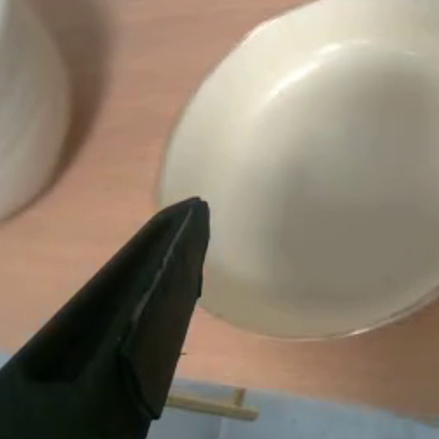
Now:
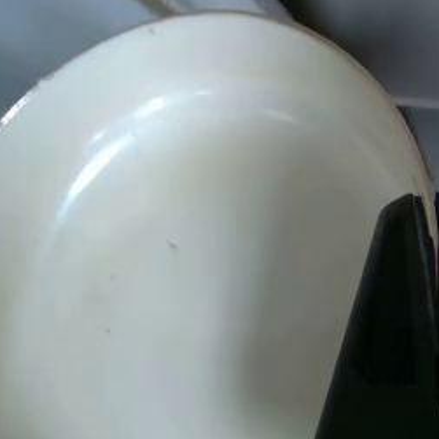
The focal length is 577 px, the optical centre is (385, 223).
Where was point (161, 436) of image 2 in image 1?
out of view
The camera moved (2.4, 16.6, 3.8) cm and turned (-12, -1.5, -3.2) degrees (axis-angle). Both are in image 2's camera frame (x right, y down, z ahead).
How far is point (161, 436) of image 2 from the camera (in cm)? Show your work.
Same point in image 1: out of view, so can't triangulate
Depth by eye: about 14.7 cm
